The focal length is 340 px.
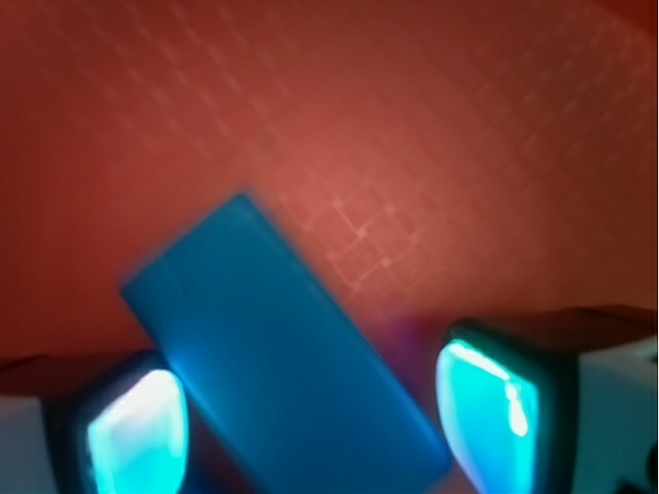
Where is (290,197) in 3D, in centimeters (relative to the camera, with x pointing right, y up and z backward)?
(-0.6, 1.4, -8.7)

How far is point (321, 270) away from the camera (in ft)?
0.288

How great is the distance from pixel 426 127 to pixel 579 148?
0.149 ft

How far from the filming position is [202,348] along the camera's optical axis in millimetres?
86

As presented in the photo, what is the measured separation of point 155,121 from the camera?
0.278ft

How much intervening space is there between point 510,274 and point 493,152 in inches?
1.31

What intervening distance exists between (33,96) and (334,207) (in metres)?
0.084

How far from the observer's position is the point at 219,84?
0.085m

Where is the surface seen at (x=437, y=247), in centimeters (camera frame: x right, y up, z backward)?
(3.3, 0.1, -8.9)

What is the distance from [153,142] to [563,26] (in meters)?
0.118

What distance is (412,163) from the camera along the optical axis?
88mm

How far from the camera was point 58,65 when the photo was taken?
81 millimetres

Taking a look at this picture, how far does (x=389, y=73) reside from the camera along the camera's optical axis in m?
0.087

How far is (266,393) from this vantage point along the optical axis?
8.7 cm

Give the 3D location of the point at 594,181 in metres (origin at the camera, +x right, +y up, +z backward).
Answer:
(0.080, 0.020, -0.090)

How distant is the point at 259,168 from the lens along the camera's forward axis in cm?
8.7
